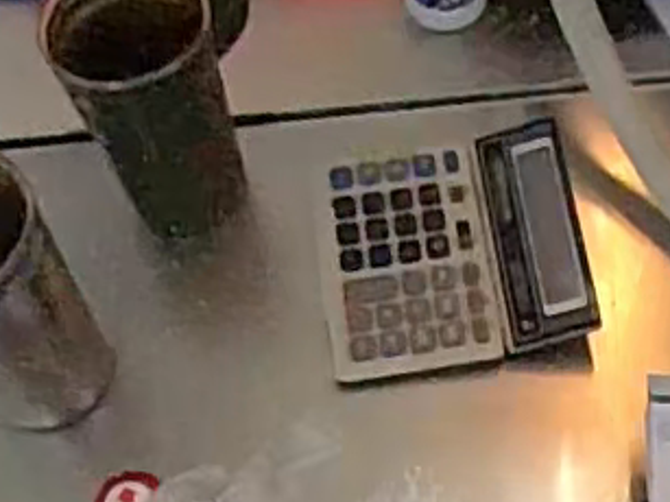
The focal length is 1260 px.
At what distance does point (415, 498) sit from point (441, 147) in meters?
0.357

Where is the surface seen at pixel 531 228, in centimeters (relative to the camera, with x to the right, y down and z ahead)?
(11.3, -1.4, 72.0)

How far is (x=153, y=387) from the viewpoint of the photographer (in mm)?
740

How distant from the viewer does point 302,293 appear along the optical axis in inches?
28.75

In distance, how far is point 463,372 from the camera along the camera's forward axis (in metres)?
0.695

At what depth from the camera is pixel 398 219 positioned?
745mm

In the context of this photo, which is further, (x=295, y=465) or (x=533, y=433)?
(x=533, y=433)

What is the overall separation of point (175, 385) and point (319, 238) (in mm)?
118

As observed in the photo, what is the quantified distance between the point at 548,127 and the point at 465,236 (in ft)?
0.275

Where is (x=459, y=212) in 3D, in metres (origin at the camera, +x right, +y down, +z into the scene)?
(0.073, -0.023, 0.742)

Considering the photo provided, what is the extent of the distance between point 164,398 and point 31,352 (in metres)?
0.119

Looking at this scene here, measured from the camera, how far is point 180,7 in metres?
0.708

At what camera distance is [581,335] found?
0.691 m

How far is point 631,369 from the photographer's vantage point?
678mm

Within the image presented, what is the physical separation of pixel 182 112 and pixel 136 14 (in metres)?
0.057

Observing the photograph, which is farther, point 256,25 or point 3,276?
point 256,25

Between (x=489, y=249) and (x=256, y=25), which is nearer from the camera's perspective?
(x=489, y=249)

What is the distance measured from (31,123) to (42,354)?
25.7 centimetres

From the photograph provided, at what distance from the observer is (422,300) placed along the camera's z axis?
2.340 feet

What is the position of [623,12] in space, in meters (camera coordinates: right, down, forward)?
(0.186, -0.155, 0.805)

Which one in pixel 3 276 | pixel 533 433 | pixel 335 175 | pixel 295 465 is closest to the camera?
pixel 295 465

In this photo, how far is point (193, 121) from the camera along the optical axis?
724mm

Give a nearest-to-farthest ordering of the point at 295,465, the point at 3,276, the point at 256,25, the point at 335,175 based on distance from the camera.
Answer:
the point at 295,465 < the point at 3,276 < the point at 335,175 < the point at 256,25
